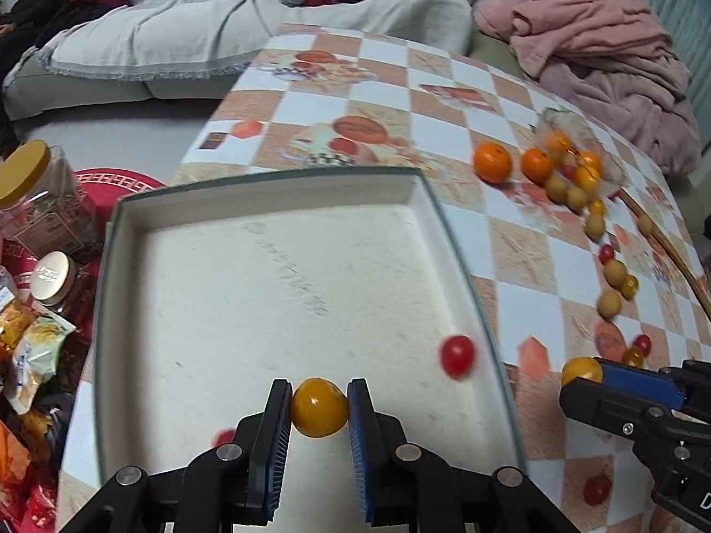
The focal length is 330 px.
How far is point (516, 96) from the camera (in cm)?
34.7
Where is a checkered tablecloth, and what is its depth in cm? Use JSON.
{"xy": [370, 77], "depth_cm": 32.5}
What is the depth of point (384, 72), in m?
0.334
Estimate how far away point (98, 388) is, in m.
0.133
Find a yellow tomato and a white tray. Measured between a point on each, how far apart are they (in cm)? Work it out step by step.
Yellow tomato: pixel (319, 408), depth ≈ 10.9 cm
White tray: pixel (262, 286), depth ≈ 19.6 cm
Gap across the image ≈ 5.7 cm
Depth gap = 19.6 - 10.9 = 8.7 cm
Straight-line distance = √(gap across the image² + depth gap²) = √(5.7² + 8.7²) = 10.4 cm
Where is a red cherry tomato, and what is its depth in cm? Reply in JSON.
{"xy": [456, 356], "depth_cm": 17.2}
